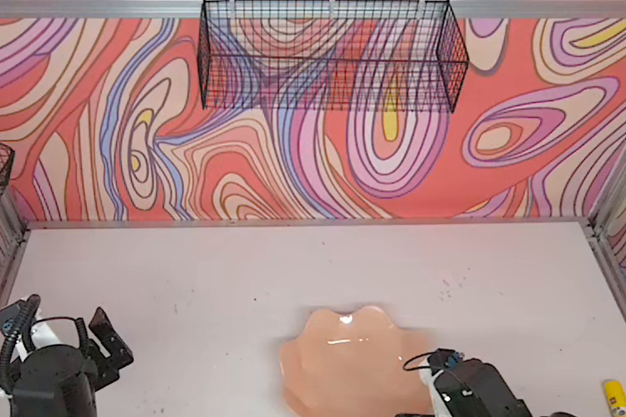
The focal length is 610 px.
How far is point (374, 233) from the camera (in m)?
1.272
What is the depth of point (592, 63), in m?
1.031
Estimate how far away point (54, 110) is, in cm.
108.0
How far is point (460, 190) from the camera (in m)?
1.226
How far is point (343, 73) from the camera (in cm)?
104.5
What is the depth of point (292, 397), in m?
0.946
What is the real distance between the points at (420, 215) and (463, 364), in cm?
64.8
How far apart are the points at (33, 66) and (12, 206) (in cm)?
31.8
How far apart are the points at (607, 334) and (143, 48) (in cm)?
93.2
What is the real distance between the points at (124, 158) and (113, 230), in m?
0.177
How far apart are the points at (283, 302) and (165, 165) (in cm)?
35.3
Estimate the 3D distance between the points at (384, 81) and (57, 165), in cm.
62.9
